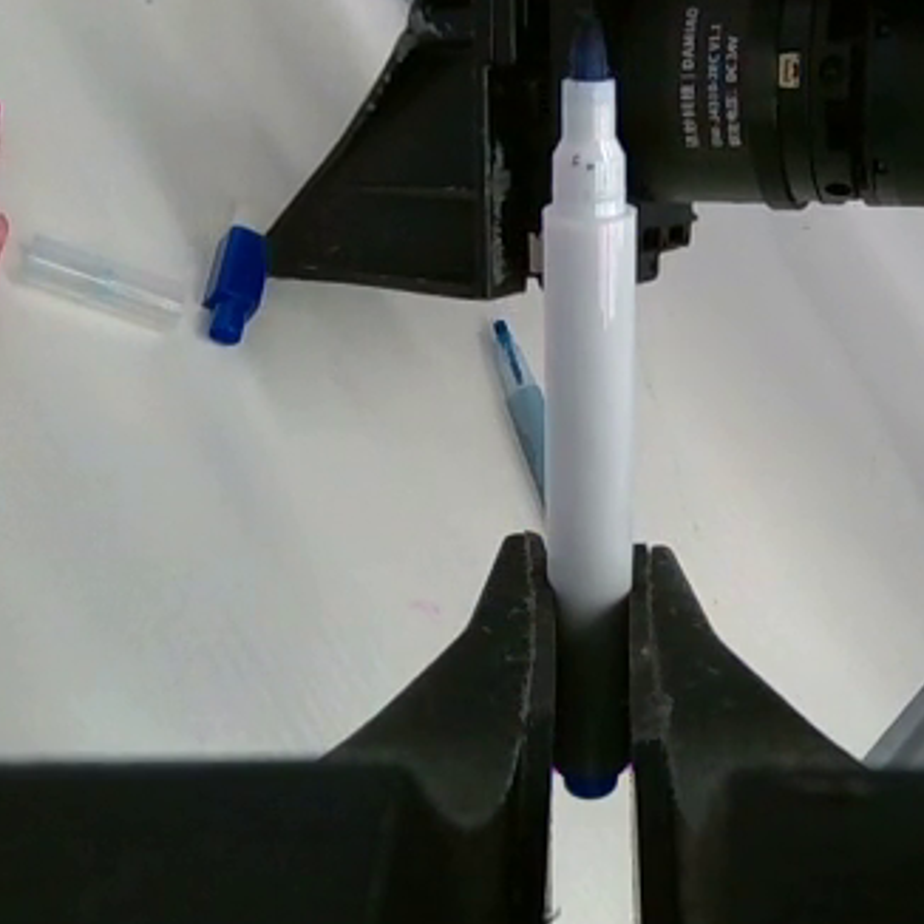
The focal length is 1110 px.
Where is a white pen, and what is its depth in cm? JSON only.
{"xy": [590, 222], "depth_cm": 10.2}
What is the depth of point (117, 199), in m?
0.298
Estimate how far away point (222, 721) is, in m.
0.262
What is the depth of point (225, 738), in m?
0.262
